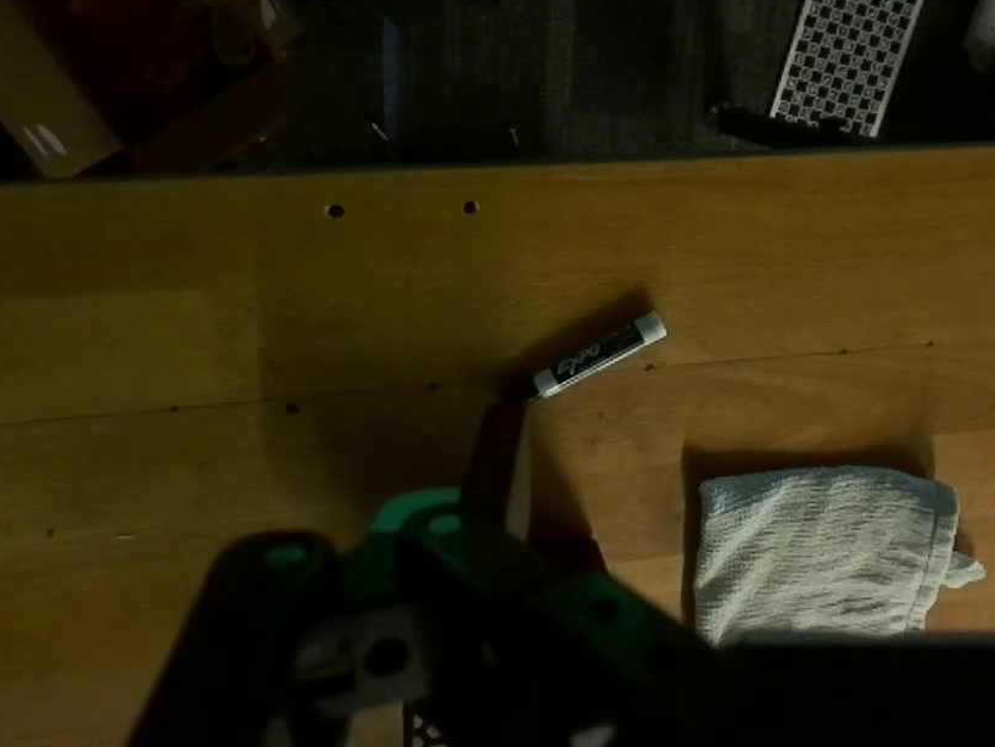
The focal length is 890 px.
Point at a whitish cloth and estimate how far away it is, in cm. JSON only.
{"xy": [827, 556], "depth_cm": 67.7}
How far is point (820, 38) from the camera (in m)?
1.484
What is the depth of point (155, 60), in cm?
124.4
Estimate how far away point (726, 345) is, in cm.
62.2
